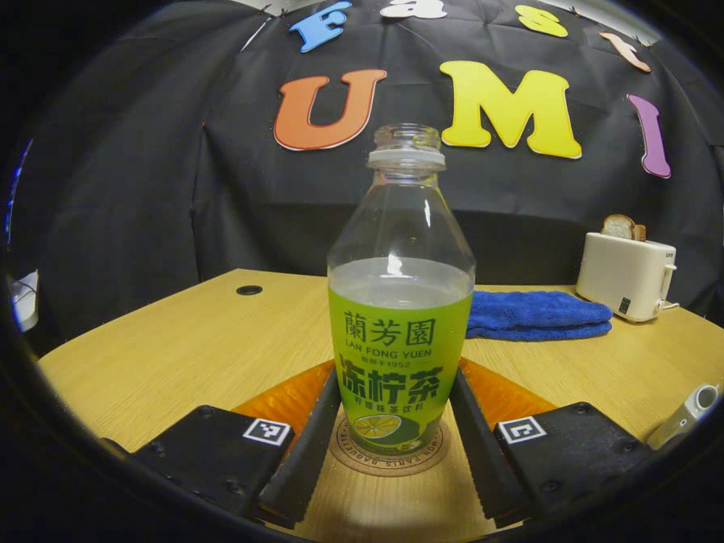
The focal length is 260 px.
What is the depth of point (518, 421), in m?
0.065
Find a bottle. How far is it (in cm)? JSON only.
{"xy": [399, 259], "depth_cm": 8.7}
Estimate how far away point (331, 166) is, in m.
0.507
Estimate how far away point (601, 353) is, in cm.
22.6
